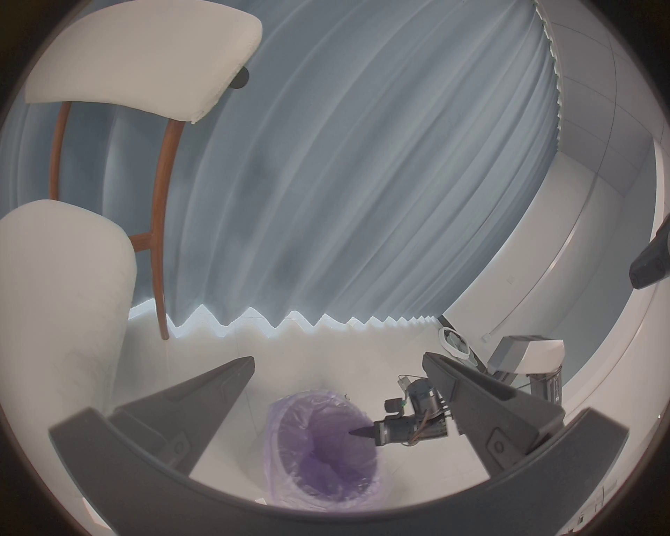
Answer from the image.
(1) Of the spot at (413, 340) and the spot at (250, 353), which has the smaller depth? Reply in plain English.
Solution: Going with the spot at (250, 353).
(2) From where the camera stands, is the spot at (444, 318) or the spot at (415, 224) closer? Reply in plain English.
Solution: The spot at (415, 224), it seems.
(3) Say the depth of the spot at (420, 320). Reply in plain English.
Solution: Roughly 1682 mm from the viewpoint.
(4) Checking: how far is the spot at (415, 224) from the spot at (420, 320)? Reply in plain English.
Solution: 1319 mm or so.
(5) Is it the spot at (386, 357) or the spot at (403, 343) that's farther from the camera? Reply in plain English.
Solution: The spot at (403, 343), it's more distant.
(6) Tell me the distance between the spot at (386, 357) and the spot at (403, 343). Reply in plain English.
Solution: Best guess: 293 mm.
